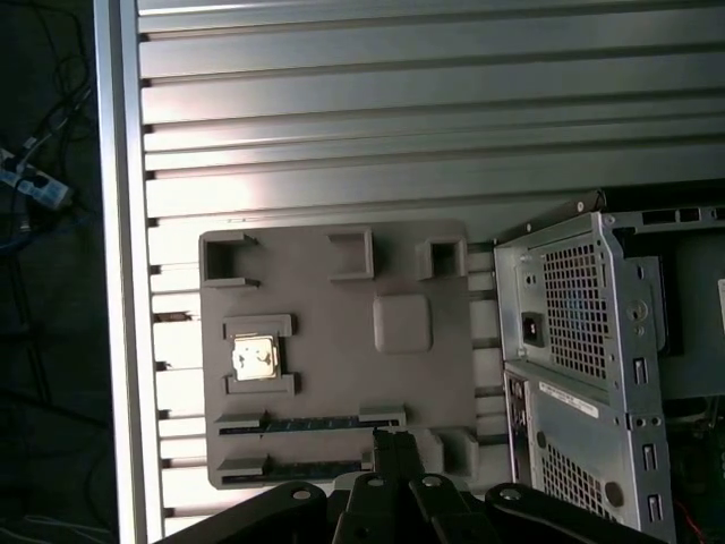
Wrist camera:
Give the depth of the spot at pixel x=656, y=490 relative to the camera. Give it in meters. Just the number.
0.195
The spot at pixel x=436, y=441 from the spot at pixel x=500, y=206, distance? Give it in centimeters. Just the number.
19.6
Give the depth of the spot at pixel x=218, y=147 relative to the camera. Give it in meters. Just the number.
0.376
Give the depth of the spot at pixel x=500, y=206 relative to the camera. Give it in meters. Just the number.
0.376
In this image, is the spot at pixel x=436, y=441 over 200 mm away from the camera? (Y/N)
Y
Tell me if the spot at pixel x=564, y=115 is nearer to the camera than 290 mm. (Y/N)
N
